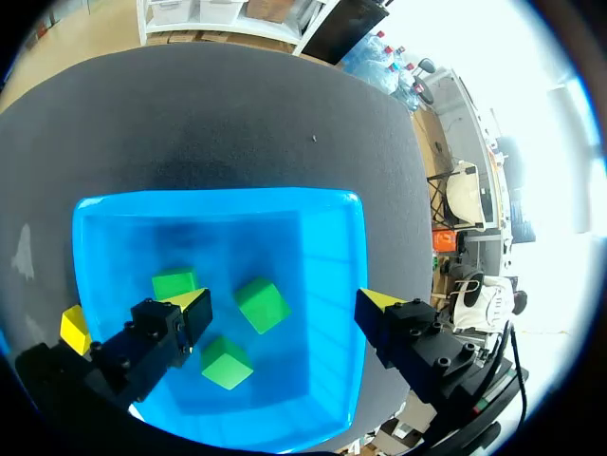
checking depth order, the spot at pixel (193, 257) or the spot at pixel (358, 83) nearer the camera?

The spot at pixel (193, 257)

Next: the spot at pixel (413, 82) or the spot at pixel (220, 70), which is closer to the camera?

The spot at pixel (220, 70)

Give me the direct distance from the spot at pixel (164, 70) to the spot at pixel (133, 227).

16.8 centimeters

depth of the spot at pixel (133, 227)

12.2 centimeters

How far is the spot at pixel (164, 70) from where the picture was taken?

13.6 centimeters

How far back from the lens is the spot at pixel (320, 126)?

20.1 centimeters

